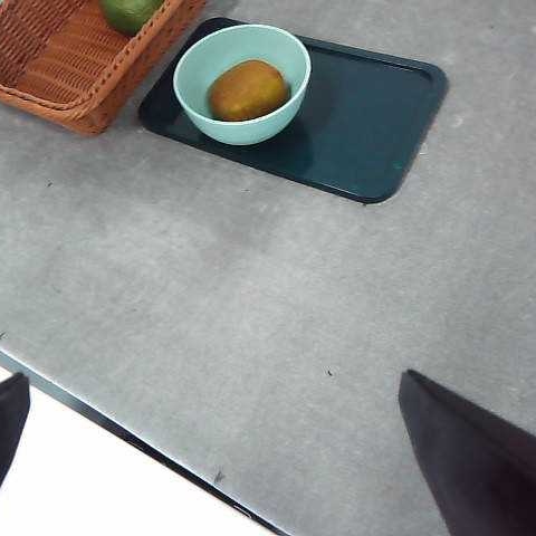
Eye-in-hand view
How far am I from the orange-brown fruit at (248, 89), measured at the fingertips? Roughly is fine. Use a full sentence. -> From the end effector fingertips to the orange-brown fruit at (248, 89) it is 0.37m.
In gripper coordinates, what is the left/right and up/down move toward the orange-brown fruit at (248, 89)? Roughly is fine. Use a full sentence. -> Aligning the claw with the orange-brown fruit at (248, 89) in the end effector's frame takes 0.03m to the right and 0.06m up.
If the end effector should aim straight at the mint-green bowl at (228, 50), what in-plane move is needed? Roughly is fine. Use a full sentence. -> The end effector points straight at the mint-green bowl at (228, 50) after shifting 0.01m to the right and 0.09m up.
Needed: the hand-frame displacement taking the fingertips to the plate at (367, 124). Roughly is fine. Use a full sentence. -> I can touch the plate at (367, 124) with my fingertips by moving 0.14m to the right, 0.03m up and 0.37m forward.
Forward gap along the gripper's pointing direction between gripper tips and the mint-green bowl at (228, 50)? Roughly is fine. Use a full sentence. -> The remaining forward travel before the fingers are even with the mint-green bowl at (228, 50) is 0.42m.
